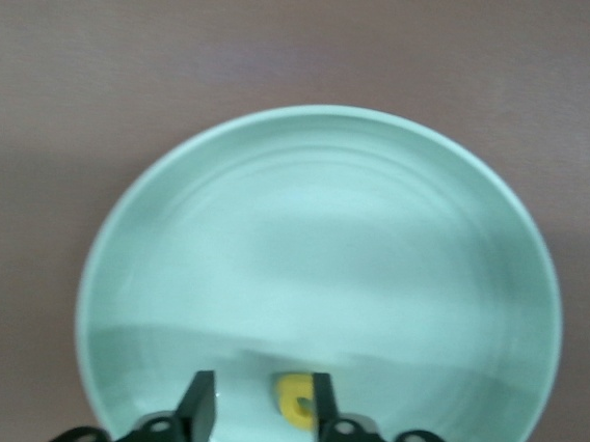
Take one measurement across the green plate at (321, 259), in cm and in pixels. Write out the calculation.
True size: about 19.3 cm
Edges: (76, 323), (556, 276)
Apparent size = sqrt((556 - 76)^2 + (323 - 276)^2) = 482 px
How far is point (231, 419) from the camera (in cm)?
19.6
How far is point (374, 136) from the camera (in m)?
0.155
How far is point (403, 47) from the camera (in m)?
0.163
